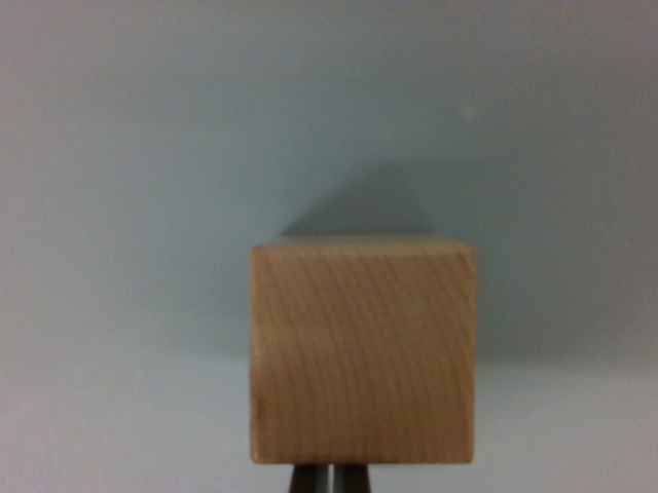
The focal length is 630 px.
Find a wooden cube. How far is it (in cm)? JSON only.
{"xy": [364, 318], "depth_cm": 11.4}
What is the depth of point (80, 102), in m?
0.162
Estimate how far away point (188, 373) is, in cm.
16.8
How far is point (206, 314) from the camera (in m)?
0.166
